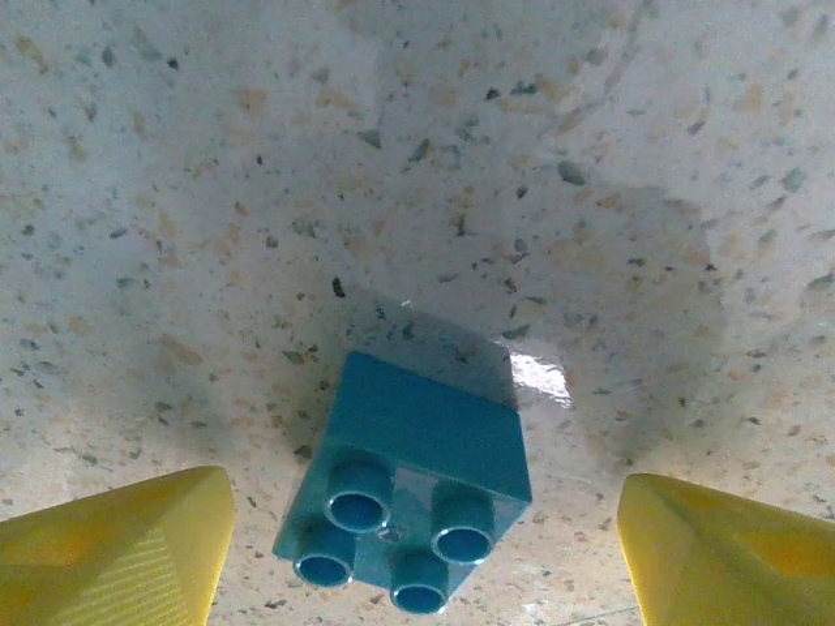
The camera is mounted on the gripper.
**Can I get the width of the blue two-by-two lego at (411, 483) in inches? Number only.**
1.2

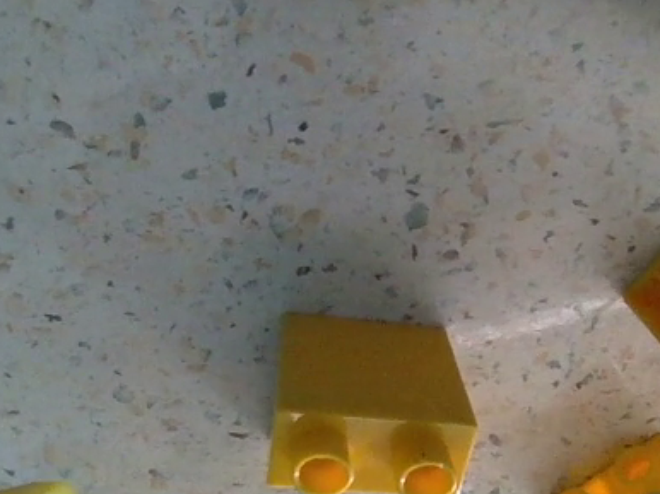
**Can I get the width of the yellow two-stud brick at (373, 411) in inches? Number only.**
1.3

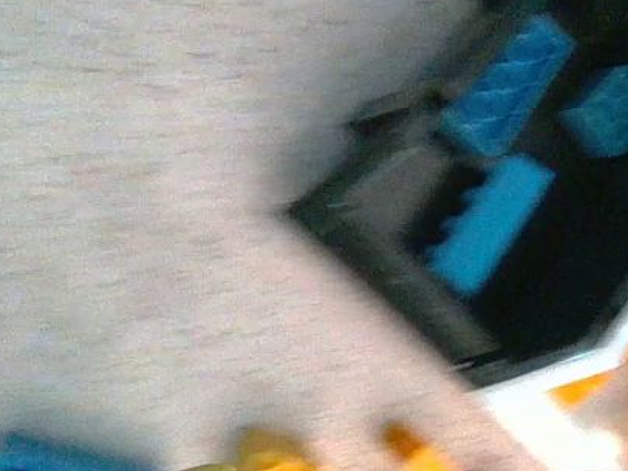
**Can I get the width of the blue brick at (488, 220) in inches? Number only.**
1.0

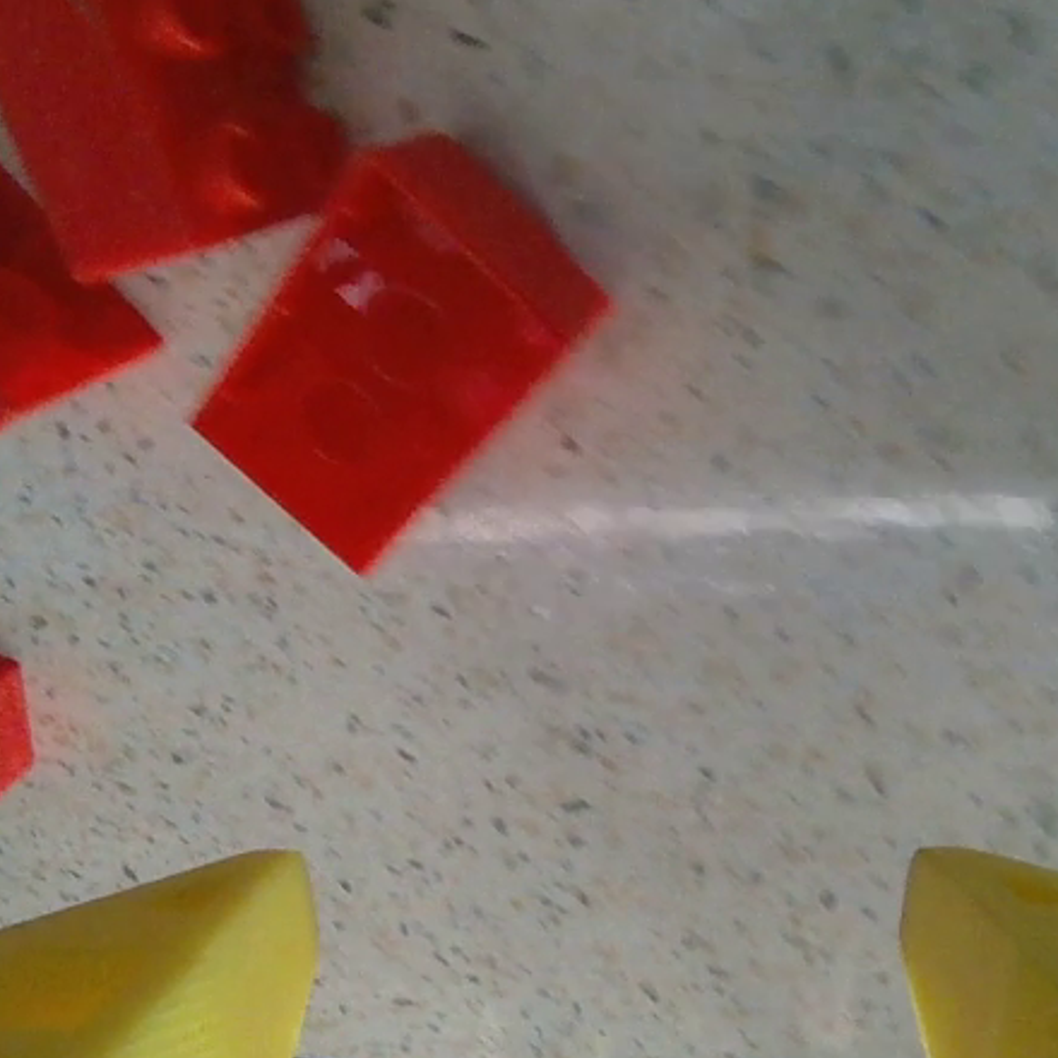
**Can I get the width of the tilted red brick at (400, 347) in inches? Number only.**
1.2

